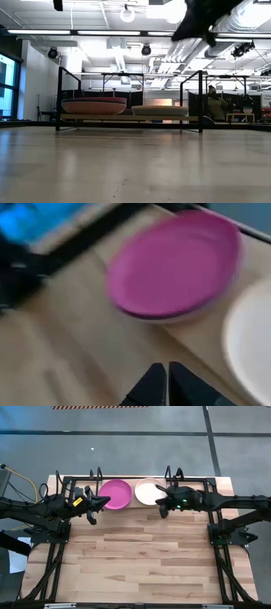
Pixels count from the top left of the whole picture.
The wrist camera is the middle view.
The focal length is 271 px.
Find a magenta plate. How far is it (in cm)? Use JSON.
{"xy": [176, 261], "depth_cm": 39.8}
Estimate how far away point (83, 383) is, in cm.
42.0
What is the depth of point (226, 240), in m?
0.364
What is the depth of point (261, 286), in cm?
32.7
